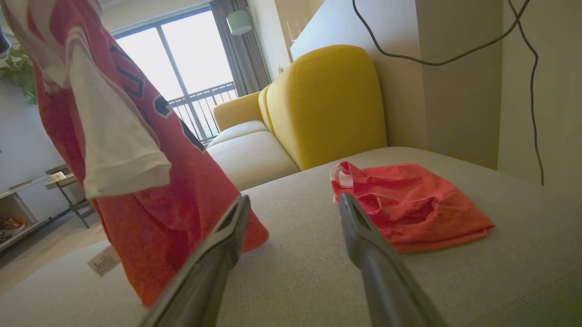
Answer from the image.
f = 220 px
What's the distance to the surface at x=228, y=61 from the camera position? Approx. 337.0 centimetres.
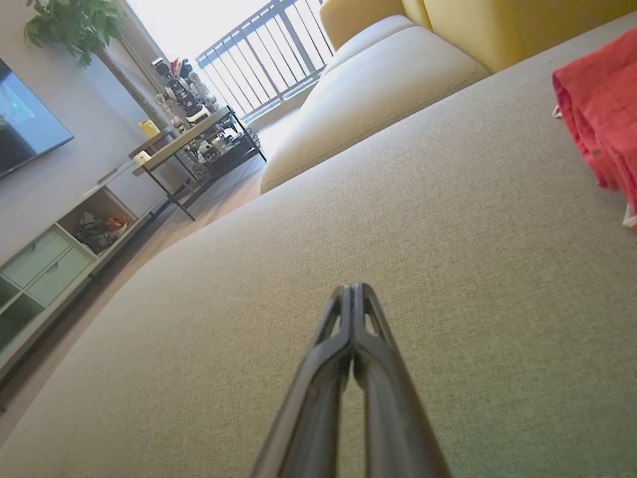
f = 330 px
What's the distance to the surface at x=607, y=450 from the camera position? Approx. 11.8 centimetres.
